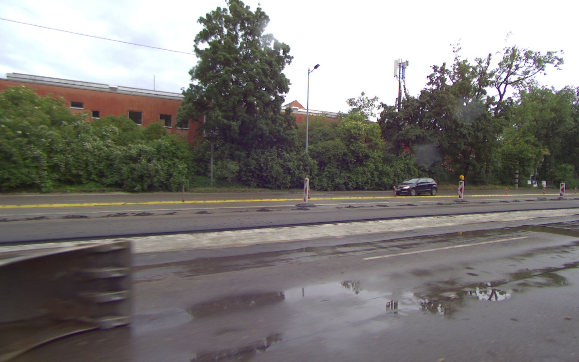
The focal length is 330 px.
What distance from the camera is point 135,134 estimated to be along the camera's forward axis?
75.0 feet

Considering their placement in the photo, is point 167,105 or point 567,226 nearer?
point 567,226

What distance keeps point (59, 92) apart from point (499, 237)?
3103cm

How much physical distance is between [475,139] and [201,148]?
104 feet

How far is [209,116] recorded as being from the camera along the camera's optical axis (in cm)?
2551

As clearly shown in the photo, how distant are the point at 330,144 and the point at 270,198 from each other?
12026 mm

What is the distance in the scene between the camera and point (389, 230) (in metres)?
9.29

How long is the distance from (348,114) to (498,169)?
84.8 ft

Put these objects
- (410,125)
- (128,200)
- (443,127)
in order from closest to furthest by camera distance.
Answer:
(128,200)
(410,125)
(443,127)

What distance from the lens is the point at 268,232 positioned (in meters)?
8.69

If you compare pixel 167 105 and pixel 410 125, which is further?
pixel 410 125

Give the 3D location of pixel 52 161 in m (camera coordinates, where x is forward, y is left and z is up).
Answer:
(19.58, 13.93, 1.13)

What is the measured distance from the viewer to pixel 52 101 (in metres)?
23.7

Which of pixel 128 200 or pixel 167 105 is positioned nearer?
pixel 128 200

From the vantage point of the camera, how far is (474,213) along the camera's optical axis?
44.8 feet

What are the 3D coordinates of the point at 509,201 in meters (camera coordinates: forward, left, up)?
(19.24, -13.19, -1.17)

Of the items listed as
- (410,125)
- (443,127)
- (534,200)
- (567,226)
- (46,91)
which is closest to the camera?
(567,226)

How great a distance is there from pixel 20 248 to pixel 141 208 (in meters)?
5.76

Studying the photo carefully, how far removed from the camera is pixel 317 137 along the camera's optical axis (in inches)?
1141

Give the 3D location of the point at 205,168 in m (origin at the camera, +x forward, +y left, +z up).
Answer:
(25.77, 6.58, 0.93)

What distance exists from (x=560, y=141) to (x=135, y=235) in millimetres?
70059

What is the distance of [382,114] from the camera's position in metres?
34.8

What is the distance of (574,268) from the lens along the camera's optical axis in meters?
5.64
